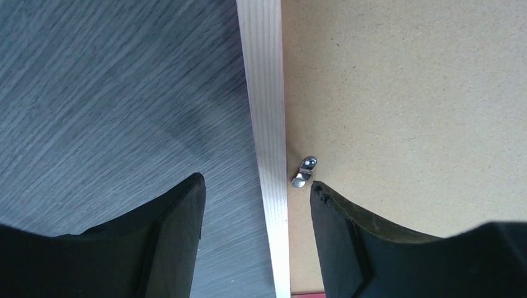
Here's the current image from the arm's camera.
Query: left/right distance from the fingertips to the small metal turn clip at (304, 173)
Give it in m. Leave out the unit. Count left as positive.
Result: -0.027
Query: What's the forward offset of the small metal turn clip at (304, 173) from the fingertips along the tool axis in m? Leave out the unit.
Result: 0.008
